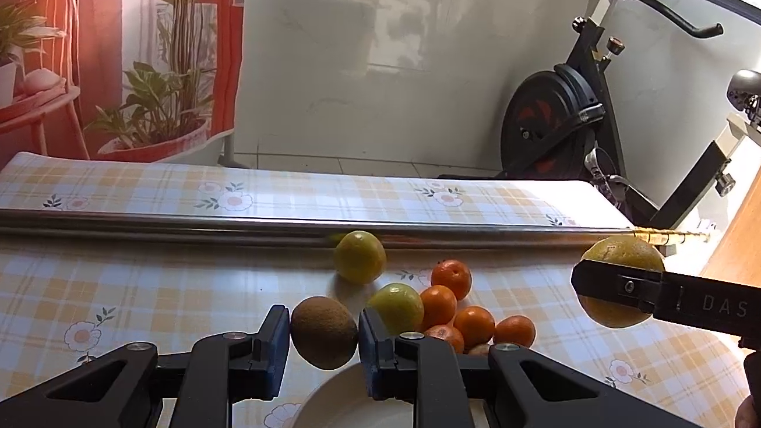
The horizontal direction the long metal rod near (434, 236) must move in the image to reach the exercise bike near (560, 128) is right.
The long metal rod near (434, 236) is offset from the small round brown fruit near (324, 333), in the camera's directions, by 11.5 cm right, 1.6 cm up and 30.2 cm forward.
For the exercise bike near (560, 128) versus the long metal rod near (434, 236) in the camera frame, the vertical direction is up.
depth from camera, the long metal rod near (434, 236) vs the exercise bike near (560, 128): closer
